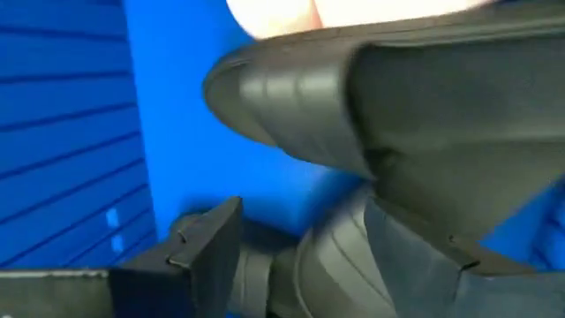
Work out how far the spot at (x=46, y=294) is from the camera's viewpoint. 3 centimeters
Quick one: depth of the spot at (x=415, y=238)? 7 centimeters
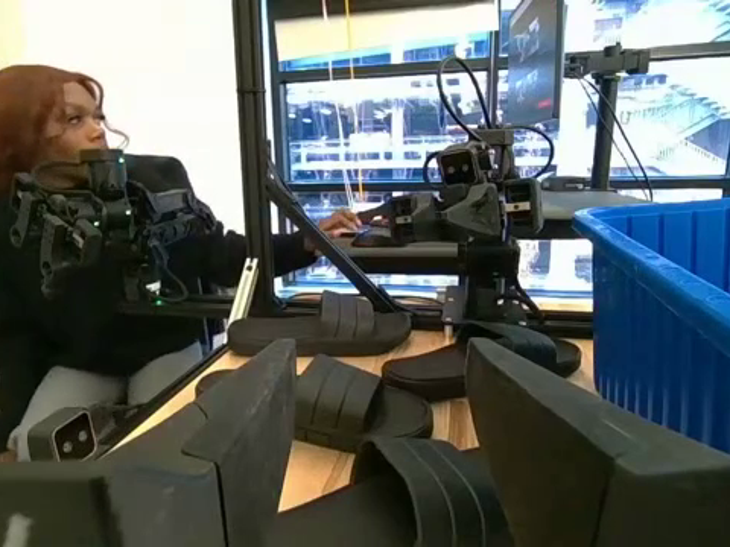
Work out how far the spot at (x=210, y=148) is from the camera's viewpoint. 320 centimeters
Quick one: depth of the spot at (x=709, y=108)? 328 centimeters
